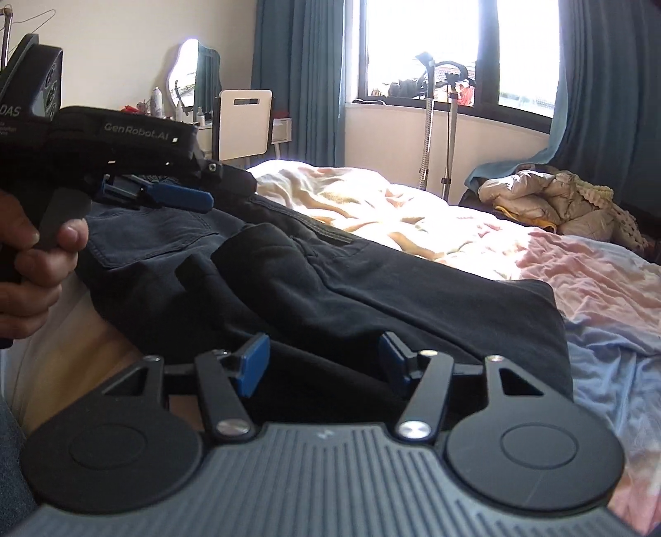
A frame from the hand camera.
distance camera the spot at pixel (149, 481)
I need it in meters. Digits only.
0.037
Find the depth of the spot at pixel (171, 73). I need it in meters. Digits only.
1.257
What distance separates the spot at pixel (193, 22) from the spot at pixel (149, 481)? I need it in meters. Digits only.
2.028
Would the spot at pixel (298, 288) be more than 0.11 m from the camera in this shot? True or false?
True
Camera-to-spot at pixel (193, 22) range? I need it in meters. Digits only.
1.257
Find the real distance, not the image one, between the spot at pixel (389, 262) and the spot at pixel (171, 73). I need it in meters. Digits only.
1.643
